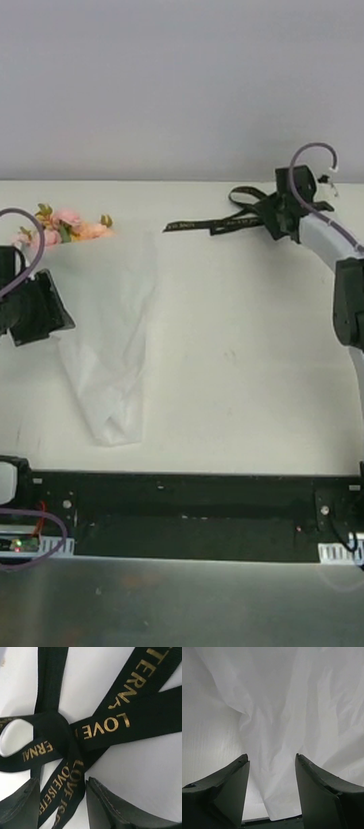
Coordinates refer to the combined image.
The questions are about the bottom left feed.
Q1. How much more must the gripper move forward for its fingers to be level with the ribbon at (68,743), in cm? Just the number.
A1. 3.2

